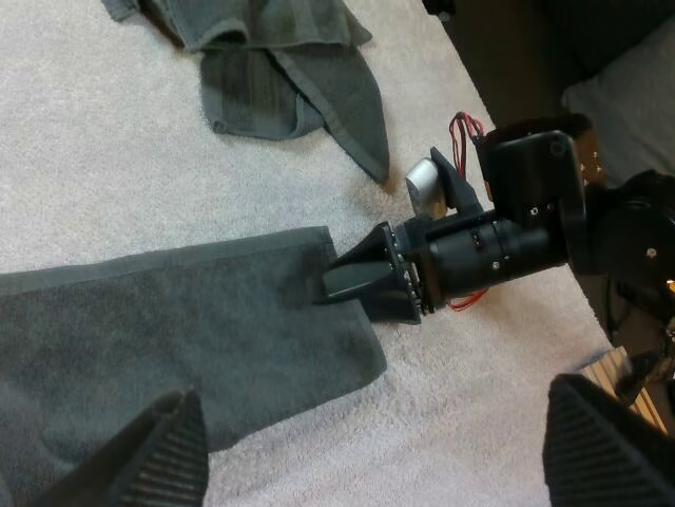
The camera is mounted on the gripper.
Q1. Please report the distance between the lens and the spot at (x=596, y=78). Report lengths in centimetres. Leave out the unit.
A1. 134.8

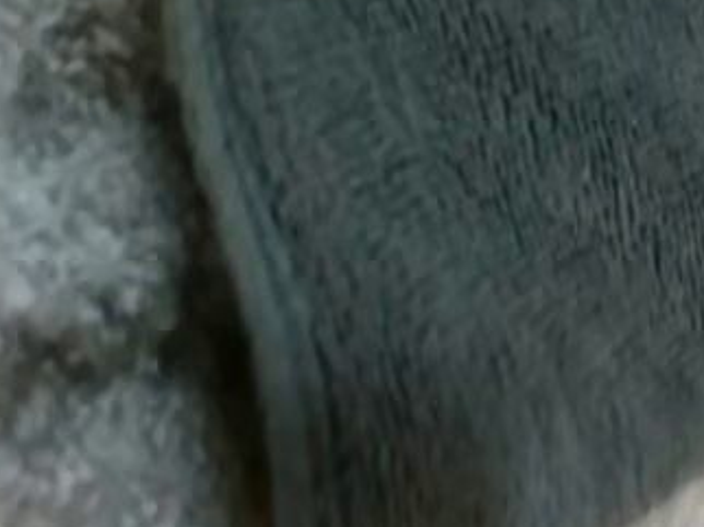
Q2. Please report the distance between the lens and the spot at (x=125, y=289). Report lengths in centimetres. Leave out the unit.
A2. 13.2

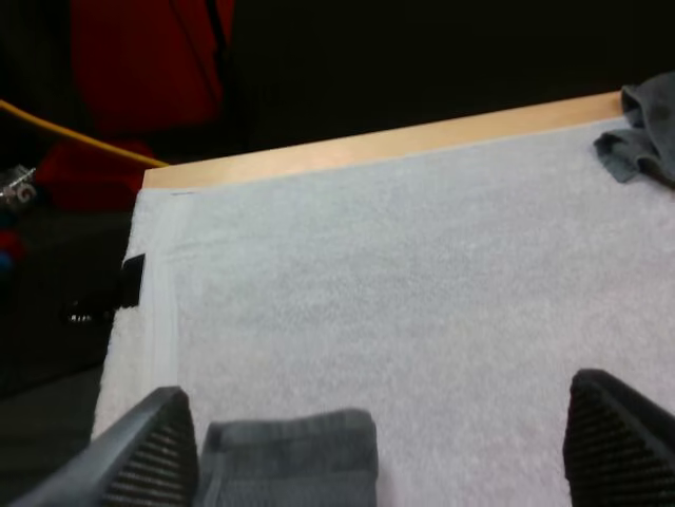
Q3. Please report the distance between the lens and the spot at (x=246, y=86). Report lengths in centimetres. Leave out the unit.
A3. 129.0

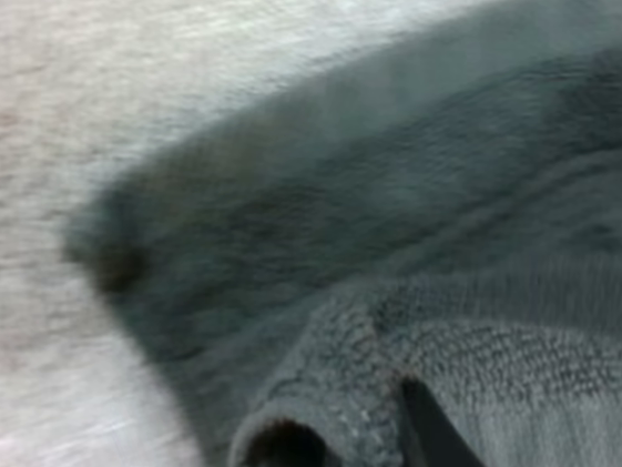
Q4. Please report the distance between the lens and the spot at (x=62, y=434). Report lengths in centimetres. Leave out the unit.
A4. 13.9

